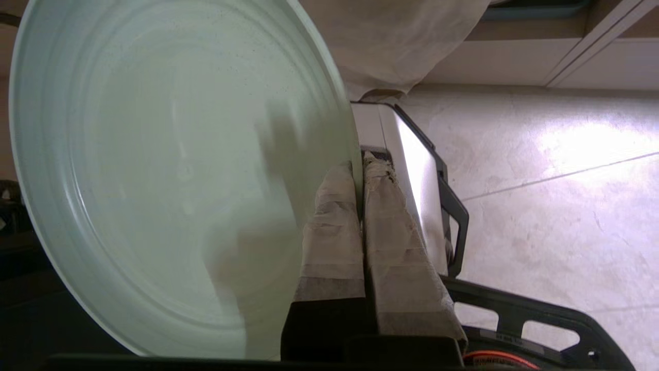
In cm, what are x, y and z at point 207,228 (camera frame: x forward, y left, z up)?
(19.5, 7.4, -2.4)

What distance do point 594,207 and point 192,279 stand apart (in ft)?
2.797

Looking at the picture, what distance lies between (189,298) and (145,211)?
60mm

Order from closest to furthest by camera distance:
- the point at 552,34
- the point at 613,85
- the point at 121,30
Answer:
the point at 121,30, the point at 552,34, the point at 613,85

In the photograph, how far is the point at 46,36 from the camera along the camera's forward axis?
0.160m

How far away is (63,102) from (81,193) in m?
0.054

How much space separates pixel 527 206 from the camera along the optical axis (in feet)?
2.576

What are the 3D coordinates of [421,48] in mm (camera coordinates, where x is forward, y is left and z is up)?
(484, -131, 202)

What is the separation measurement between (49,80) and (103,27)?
0.141ft

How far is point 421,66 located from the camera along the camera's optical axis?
56.8 cm

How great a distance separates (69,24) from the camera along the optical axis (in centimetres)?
16.0

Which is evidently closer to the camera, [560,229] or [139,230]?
[139,230]

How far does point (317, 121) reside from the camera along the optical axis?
148 millimetres

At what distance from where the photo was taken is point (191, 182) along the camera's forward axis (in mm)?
192

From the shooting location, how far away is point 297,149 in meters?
0.161

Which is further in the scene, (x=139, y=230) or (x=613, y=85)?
(x=613, y=85)

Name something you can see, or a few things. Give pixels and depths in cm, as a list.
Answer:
- mint-green plate (170, 175): 19.5 cm

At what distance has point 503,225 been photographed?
0.811 m
